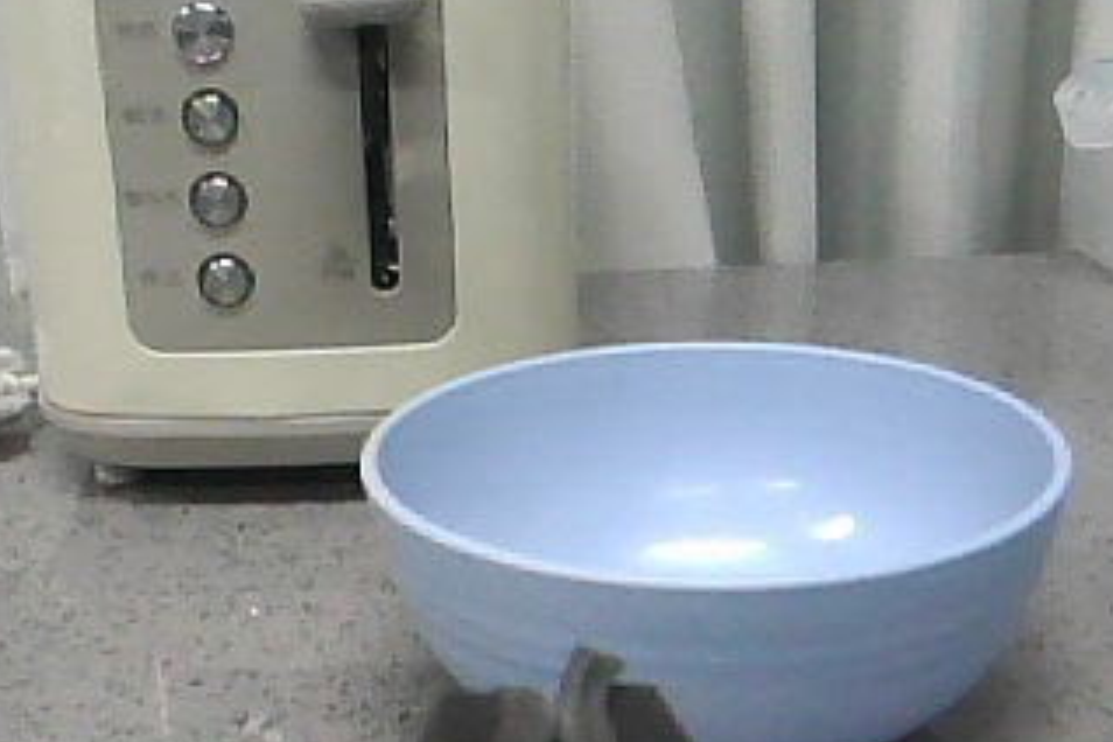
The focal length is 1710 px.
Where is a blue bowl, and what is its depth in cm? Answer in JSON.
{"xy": [796, 533], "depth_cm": 38.0}
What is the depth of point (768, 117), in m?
0.692
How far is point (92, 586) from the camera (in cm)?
40.9
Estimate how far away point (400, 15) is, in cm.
39.2
